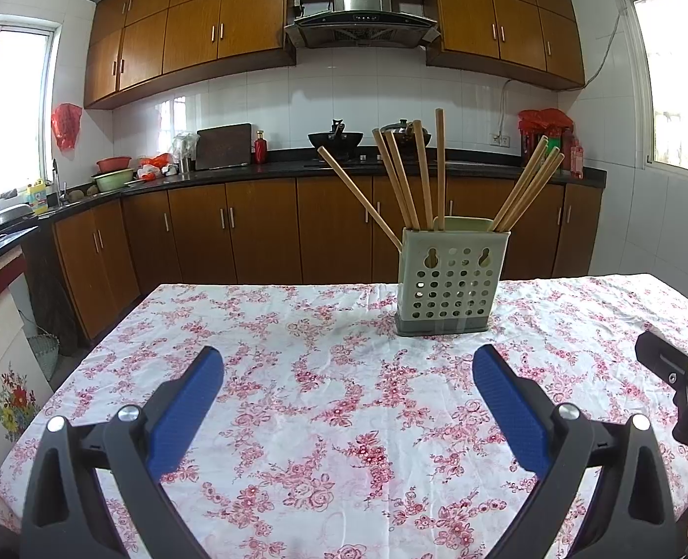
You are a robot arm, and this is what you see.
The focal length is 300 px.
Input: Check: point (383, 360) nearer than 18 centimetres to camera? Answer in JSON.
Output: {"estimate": false}
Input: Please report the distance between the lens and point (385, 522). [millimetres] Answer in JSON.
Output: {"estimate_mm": 164}
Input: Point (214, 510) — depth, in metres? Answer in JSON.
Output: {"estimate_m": 0.16}
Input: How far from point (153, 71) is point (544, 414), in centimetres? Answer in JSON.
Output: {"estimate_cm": 223}
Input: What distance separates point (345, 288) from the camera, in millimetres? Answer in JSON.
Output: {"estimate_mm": 512}
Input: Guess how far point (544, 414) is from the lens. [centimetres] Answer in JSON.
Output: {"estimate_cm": 7}
